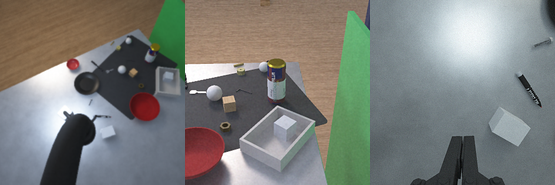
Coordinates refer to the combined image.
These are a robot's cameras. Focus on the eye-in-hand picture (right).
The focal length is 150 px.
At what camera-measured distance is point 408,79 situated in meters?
0.34

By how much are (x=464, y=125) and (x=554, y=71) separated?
0.24 m

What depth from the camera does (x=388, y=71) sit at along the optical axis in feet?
1.09

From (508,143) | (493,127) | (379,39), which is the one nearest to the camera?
(493,127)

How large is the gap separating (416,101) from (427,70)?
7.4 centimetres

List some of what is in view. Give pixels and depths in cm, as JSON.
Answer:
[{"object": "box", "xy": [508, 127], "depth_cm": 29.1}, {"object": "bolt", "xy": [548, 41], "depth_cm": 30.2}, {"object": "marker", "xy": [528, 88], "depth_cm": 31.7}]

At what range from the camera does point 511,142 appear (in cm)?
29.6

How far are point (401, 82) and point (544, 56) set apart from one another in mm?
325

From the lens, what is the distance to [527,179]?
1.201 ft

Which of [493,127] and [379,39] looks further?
[379,39]

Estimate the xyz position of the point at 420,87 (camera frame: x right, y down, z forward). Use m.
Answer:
(-0.093, -0.010, 0.337)

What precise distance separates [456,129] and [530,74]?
0.704 ft

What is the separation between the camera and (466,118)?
0.34 m

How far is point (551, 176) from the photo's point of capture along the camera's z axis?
363 mm

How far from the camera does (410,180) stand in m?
0.38

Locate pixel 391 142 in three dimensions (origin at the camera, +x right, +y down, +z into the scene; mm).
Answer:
(-167, 118, 360)

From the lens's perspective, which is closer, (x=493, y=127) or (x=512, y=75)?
(x=493, y=127)

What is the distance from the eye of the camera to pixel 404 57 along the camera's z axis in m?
0.33
